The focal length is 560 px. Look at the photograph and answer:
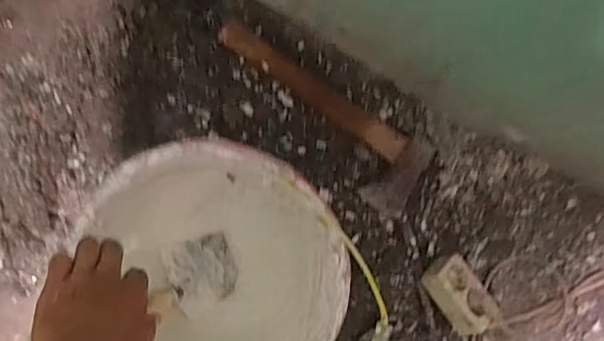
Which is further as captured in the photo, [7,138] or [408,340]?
[408,340]

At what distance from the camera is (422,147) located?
802 mm

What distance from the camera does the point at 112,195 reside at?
1.875ft

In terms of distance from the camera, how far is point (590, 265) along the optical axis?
0.861m

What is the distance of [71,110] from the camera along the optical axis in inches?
28.62

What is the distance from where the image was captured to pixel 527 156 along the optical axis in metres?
0.820

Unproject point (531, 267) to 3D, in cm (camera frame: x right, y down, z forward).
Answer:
(34.5, 14.7, 84.5)

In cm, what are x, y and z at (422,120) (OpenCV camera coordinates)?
(17.3, -7.2, 80.2)

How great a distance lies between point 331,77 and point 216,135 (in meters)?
0.178

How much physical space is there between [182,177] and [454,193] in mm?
396

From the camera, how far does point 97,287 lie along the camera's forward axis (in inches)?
18.96

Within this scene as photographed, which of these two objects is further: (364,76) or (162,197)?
(364,76)

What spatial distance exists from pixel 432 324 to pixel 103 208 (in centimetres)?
49.1

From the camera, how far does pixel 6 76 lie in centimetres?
73.5

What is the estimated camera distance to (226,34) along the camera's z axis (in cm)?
73.6

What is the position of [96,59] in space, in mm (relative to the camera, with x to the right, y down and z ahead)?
(-261, -141, 713)

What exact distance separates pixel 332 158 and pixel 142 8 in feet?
1.053

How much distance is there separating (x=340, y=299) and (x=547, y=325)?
0.423m

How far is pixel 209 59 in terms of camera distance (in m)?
0.756

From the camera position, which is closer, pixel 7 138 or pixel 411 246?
pixel 7 138

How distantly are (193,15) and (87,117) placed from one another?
193mm
